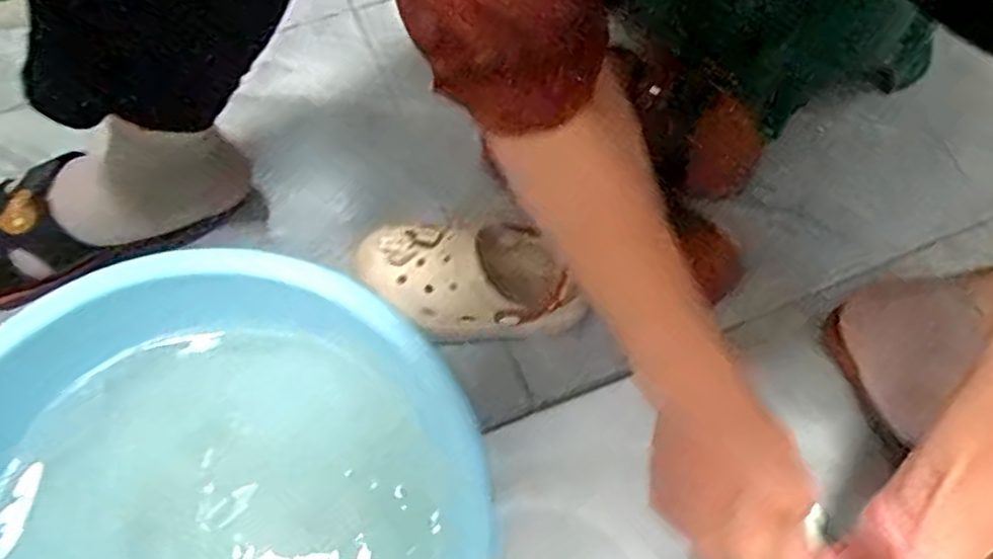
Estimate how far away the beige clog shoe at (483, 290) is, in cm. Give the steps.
Edges: (359, 279), (571, 279)
Actual span across the view ~ 15.2 cm
Span in the image = 571 - 359 = 212 px
Focal length ~ 770 px
Depth = focal length * actual span / span in the image = 770 * 15.2 / 212 = 55.2 cm
